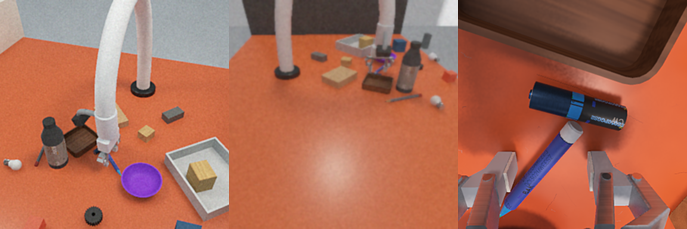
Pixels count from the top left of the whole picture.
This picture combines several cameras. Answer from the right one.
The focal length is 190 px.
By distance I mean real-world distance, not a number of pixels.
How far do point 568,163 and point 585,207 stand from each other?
0.159ft

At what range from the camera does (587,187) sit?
0.137 metres

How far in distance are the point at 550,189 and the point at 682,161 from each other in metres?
0.095

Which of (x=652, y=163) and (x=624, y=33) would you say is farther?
(x=652, y=163)

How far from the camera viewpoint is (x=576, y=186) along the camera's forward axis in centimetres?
13.6

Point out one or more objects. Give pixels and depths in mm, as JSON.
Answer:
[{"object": "pen", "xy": [542, 166], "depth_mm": 112}, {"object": "battery", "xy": [577, 106], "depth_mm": 92}]

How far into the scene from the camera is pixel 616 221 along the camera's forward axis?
157mm

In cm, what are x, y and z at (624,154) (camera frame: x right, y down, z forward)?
(3.5, 2.7, 12.4)

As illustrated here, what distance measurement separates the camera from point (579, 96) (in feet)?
0.308

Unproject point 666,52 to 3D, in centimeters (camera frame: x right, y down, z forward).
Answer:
(3.7, -2.5, 7.4)

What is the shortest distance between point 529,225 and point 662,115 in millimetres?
136

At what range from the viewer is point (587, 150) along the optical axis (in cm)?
12.1

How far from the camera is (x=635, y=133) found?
11.7 cm

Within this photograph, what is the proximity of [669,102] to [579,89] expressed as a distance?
0.053 meters

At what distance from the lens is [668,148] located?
124mm

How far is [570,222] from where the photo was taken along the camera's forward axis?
0.510ft
